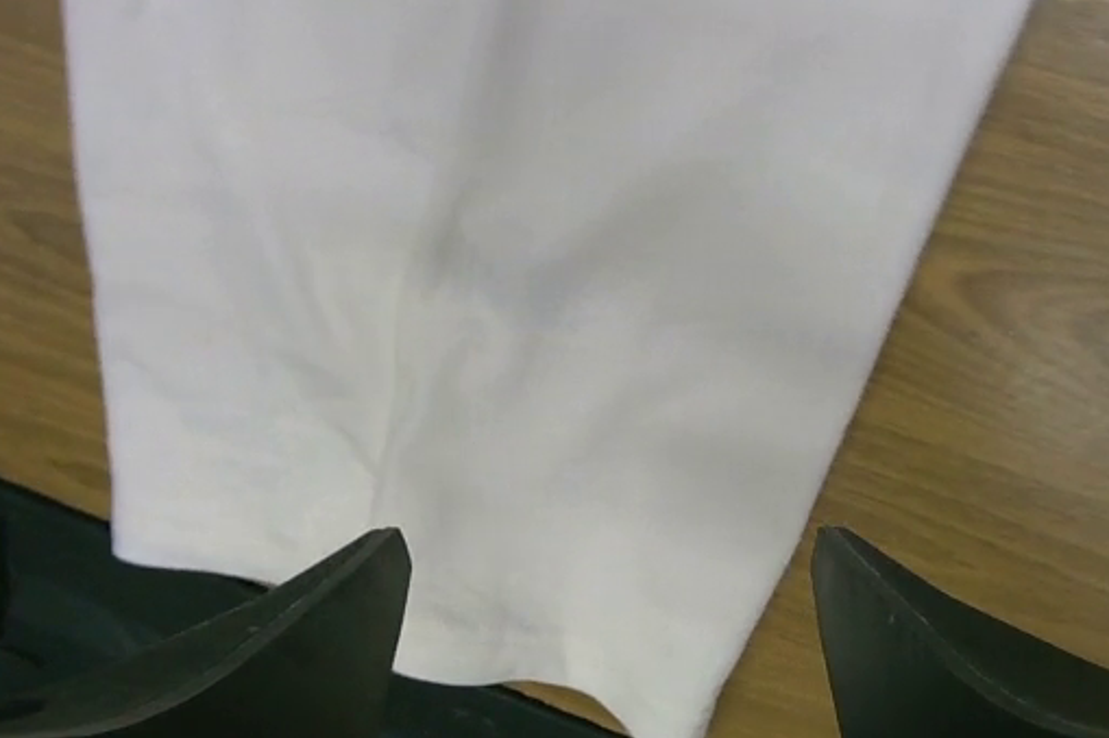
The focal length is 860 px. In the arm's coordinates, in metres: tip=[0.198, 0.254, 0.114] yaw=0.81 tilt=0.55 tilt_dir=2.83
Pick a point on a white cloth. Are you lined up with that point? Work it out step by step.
White cloth: at (506, 225)
Where the gripper would land: (710, 376)
Error right in the picture ≈ -0.057 m
Error up in the picture ≈ 0.041 m
Picture right, in the arm's axes = (cos(yaw), sin(yaw)) = (cos(0.81), sin(0.81)) = (0.689, 0.724)
Picture up, in the arm's axes = (-sin(yaw), cos(yaw)) = (-0.724, 0.689)
Move = error right × picture right + error up × picture up = -0.057 × (0.689, 0.724) + 0.041 × (-0.724, 0.689) = (-0.069, -0.013) m
Target = tip + move = (0.198, 0.254) + (-0.069, -0.013) = (0.129, 0.241) m
Distance to move = √((-0.069)² + (-0.013)²) = 0.070 m
Lined up (within 0.02 m)? 0.070 ≥ 0.02, so no
